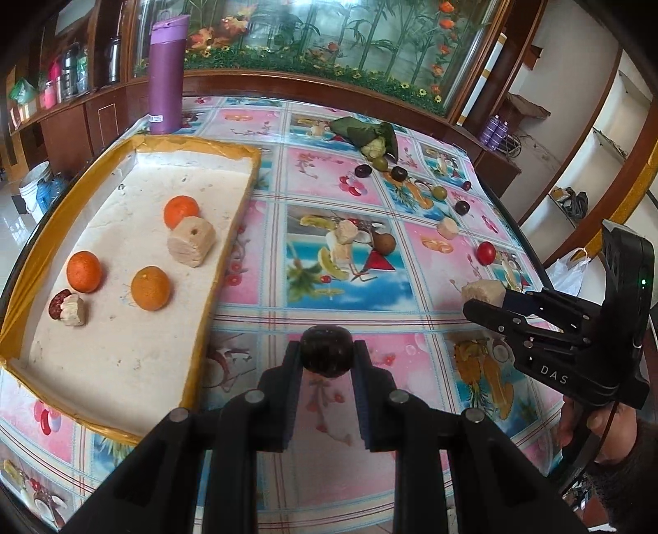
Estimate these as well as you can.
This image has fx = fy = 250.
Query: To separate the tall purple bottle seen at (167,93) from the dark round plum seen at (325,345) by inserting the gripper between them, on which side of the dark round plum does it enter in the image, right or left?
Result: left
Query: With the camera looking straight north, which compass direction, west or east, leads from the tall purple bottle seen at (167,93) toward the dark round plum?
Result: east
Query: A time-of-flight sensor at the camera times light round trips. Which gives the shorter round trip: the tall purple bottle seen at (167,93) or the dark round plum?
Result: the dark round plum
